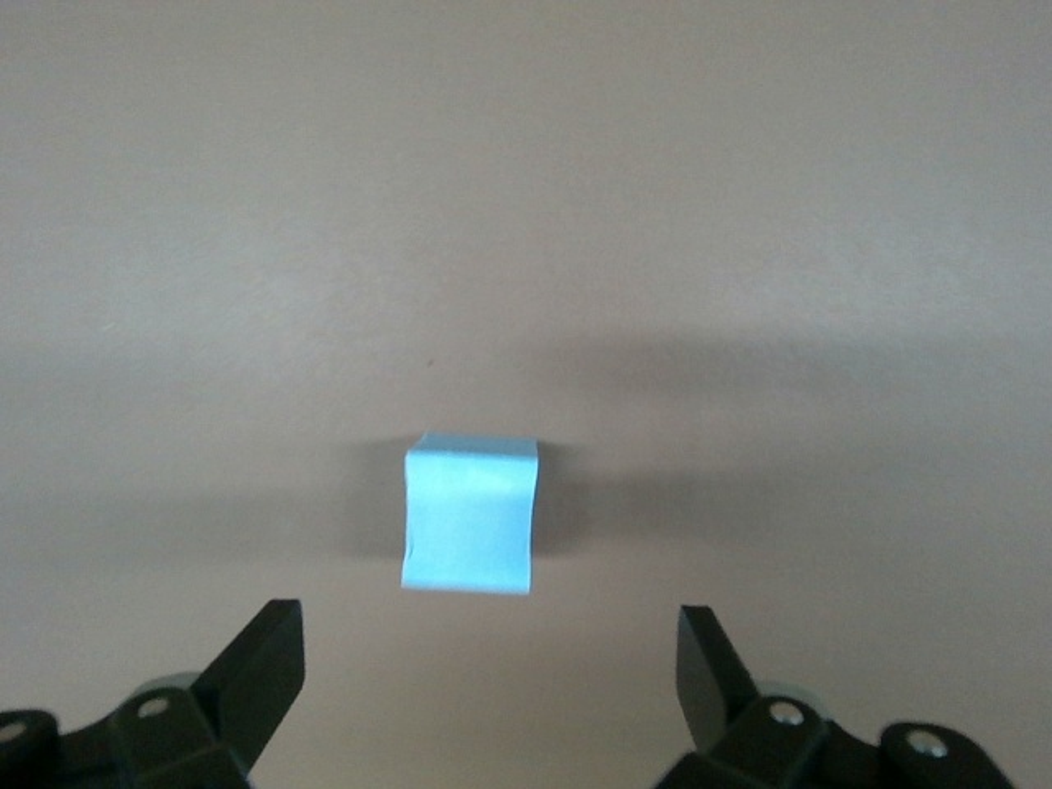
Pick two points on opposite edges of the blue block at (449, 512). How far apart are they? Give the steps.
Real size ≈ 5.5 cm
Edges: (404, 510), (532, 517)
Size in the image = sqrt((532 - 404)^2 + (517 - 510)^2) = 128 px
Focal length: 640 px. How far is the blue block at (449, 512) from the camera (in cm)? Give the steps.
Distance from the camera = focal length * real size / size in the image = 640 * 5.5 / 128 = 27.5 cm
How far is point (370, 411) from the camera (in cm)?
33.2
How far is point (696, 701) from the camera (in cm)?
13.4
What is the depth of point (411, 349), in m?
0.33
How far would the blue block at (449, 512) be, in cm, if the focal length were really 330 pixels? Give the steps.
Distance from the camera = focal length * real size / size in the image = 330 * 5.5 / 128 = 14.2 cm
